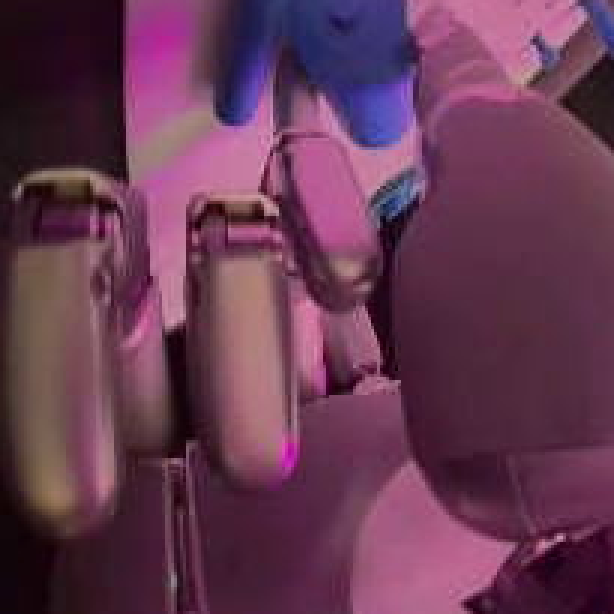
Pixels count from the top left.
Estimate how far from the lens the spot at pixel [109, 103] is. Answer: 0.106 metres.
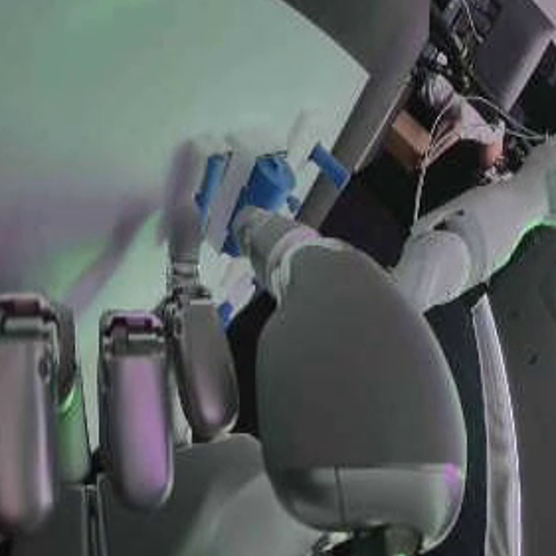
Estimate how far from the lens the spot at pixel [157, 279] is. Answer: 0.167 metres.
